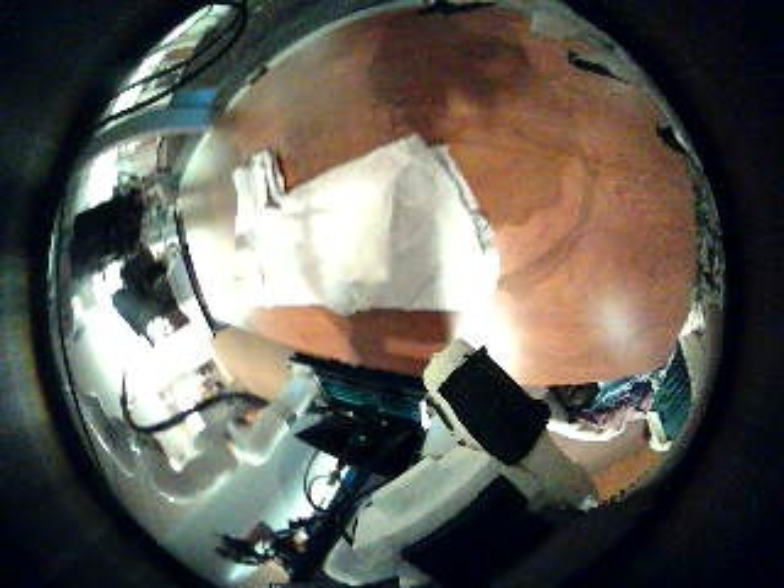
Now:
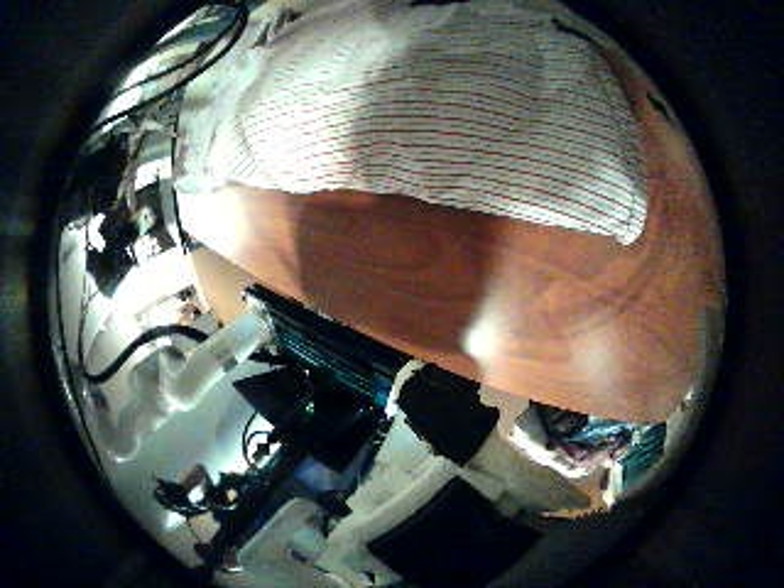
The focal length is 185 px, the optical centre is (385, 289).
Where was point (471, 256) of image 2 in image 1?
[433, 322]
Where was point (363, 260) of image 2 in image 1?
[383, 333]
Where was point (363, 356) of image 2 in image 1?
[397, 387]
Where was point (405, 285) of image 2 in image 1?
[407, 341]
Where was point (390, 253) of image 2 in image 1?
[395, 328]
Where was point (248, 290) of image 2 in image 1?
[292, 359]
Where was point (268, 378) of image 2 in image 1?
[321, 424]
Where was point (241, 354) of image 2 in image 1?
[299, 409]
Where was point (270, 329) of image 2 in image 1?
[318, 385]
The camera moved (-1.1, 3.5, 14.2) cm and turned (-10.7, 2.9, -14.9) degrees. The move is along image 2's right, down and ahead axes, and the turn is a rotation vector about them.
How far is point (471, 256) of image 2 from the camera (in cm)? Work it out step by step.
Same point in image 1: (433, 322)
Lens distortion: small
Corrected for the turn = (433, 322) rotated by (10.7, -2.9, 14.9) degrees = (417, 297)
Parallax in x = 417 - 471 = -54 px
Pixels from centre = 417 - 385 = 32 px
Depth = (focal length * move right - pixels from centre * move ahead) / parallax = (185 * (-1.1) - 32 * 14.2) / (-54) = (-203.5 - 454.4) / (-54) = -657.9 / (-54) = 12.2 cm
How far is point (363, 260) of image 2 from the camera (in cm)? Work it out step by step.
Same point in image 1: (383, 333)
Lens distortion: small
Corrected for the turn = (383, 333) rotated by (10.7, -2.9, 14.9) degrees = (367, 295)
Parallax in y = 295 - 260 = 35 px
Pixels from centre = 295 - 289 = 6 px
Depth = (focal length * move down - pixels from centre * move ahead) / parallax = (185 * 3.5 - 6 * 14.2) / 35 = (647.5 - 85.2) / 35 = 562.3 / 35 = 16.1 cm
